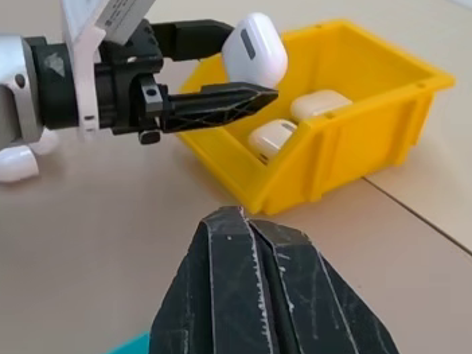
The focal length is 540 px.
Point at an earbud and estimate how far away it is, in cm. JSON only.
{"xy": [254, 50], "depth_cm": 31.4}
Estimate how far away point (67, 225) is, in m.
0.353
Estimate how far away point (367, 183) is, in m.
0.404
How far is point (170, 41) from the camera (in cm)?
33.2
